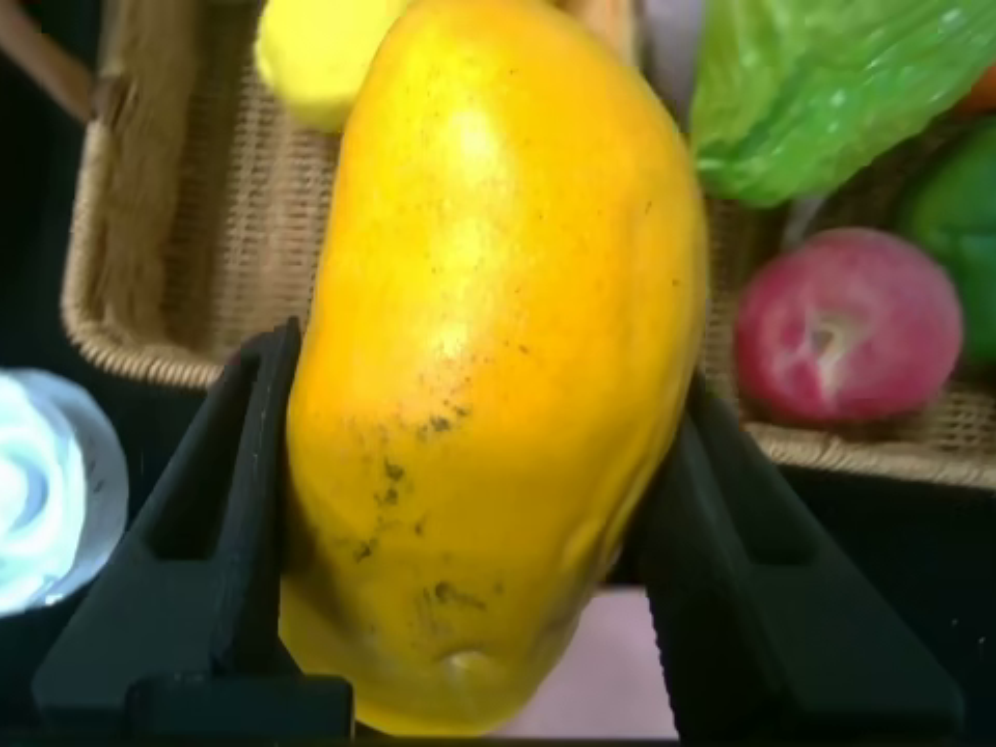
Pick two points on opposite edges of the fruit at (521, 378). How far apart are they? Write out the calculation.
True span ≈ 5.5 cm
Edge pixels: (306, 335), (681, 411)
Span in pixels = sqrt((681 - 306)^2 + (411 - 335)^2) = 383 px
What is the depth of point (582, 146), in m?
0.08
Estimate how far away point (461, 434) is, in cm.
8.6
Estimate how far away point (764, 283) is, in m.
0.23
